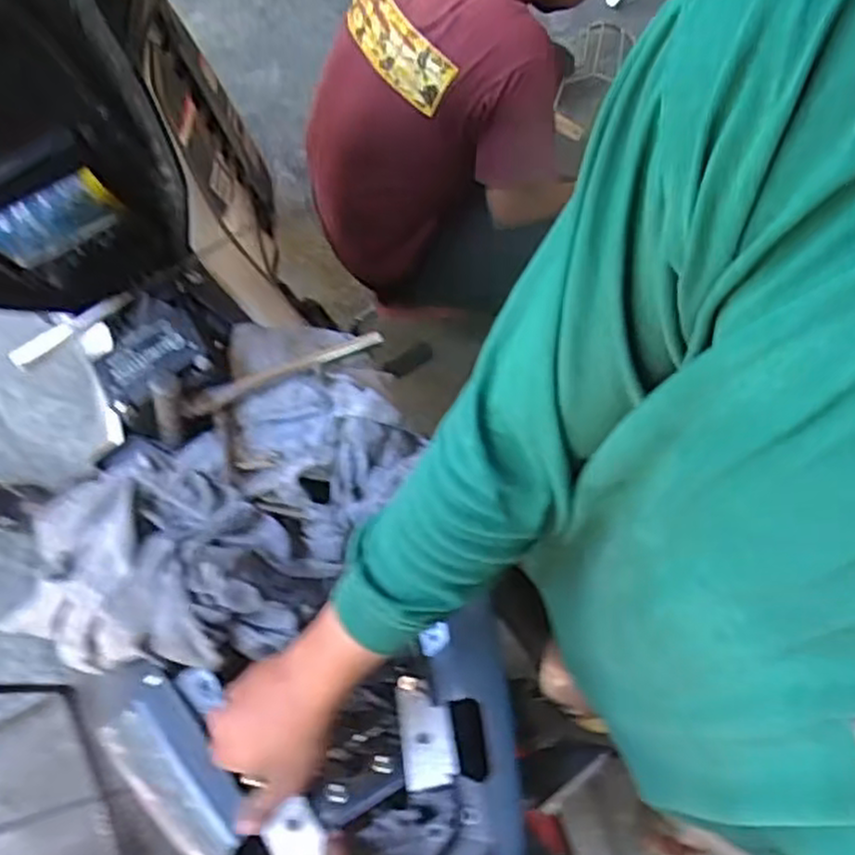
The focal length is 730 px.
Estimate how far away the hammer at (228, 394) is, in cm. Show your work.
Opposite edges: (159, 439), (379, 332)
Real size across the view ≈ 26.6 cm
Size in pixels = √((379 - 159)² + (439 - 332)²) = 245 px
Depth = focal length × real size / size in pixels = 730 × 26.6 / 245 = 79.3 cm
